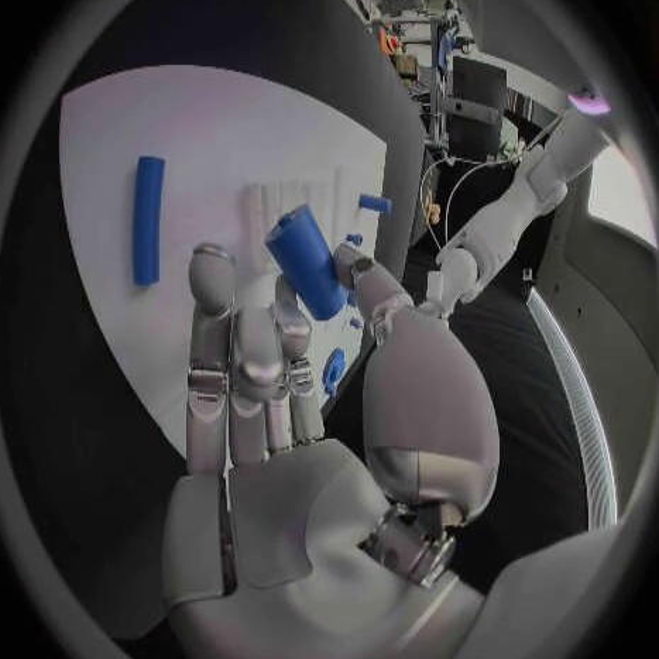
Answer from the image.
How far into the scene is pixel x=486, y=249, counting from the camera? Its depth is about 31 centimetres.
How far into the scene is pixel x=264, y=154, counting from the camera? Its depth is about 11 centimetres.
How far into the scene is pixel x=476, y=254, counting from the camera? Its depth is about 33 centimetres.
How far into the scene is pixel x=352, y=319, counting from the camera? Its depth is about 33 centimetres.
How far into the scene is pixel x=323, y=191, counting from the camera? Its depth is about 18 centimetres.
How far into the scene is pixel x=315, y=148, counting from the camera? Its depth is about 15 centimetres.
